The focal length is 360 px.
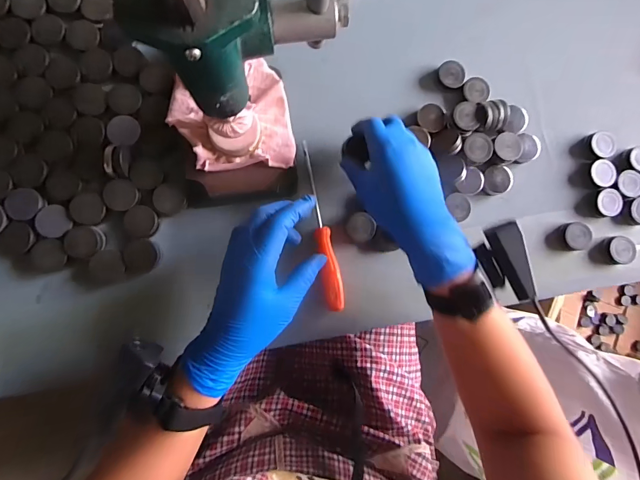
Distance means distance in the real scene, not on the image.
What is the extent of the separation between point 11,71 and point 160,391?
36.3 centimetres

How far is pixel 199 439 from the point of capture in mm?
349

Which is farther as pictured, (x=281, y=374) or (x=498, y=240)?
(x=281, y=374)

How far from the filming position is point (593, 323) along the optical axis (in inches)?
45.67

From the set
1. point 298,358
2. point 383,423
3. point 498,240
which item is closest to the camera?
point 498,240

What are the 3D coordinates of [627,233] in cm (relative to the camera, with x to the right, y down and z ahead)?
(38.0, -0.8, 44.4)

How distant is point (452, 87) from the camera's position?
0.421 meters

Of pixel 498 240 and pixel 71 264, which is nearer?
pixel 498 240

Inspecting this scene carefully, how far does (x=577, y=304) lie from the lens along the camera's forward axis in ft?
3.862

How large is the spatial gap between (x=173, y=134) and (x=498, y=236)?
1.116 ft

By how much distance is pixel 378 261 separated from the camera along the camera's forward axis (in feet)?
1.330

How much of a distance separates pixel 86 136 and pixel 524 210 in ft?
1.629

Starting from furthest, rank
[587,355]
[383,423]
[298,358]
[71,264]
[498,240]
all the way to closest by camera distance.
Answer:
[587,355] → [298,358] → [383,423] → [71,264] → [498,240]

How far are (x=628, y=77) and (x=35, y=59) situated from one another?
2.306 feet

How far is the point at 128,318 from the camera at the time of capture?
0.378 m

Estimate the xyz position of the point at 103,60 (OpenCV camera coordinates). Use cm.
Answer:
(-23.1, -19.1, 38.4)

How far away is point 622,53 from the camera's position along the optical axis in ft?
1.522

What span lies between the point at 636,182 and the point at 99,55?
2.085 ft

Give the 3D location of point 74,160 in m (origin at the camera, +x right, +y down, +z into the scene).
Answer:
(-0.254, -0.082, 0.376)

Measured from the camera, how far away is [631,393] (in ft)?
1.526

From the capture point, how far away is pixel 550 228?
16.91 inches

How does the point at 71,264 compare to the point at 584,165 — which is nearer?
the point at 71,264

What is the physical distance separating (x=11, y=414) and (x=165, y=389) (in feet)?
3.922
